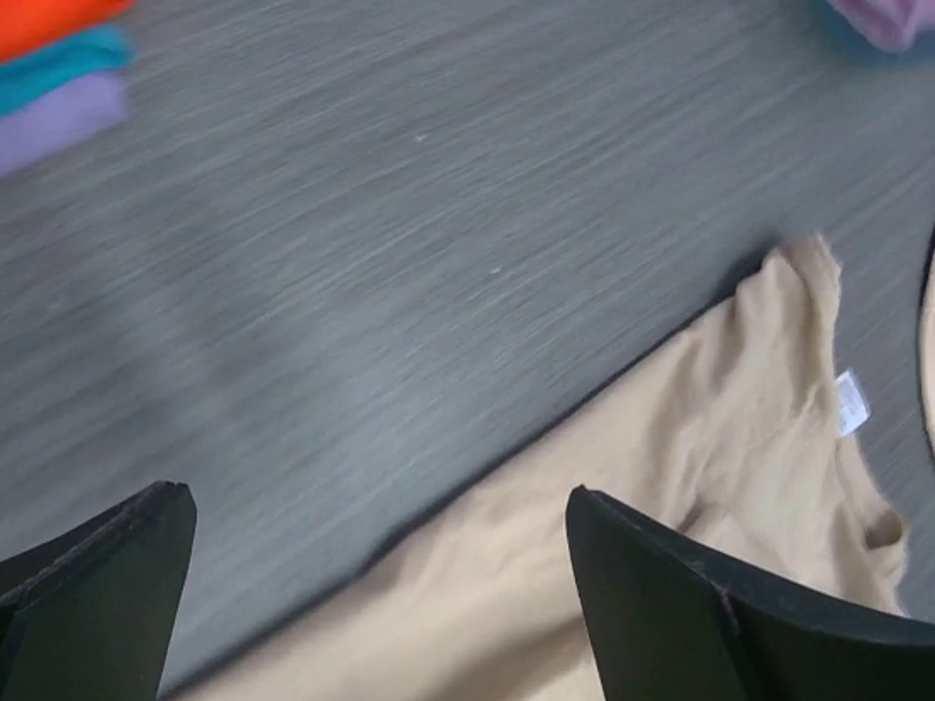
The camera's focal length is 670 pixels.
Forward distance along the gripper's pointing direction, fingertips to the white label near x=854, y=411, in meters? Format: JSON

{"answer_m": 0.156}

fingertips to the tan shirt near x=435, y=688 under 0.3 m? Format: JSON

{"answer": true}

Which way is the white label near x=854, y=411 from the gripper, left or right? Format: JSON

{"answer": "right"}

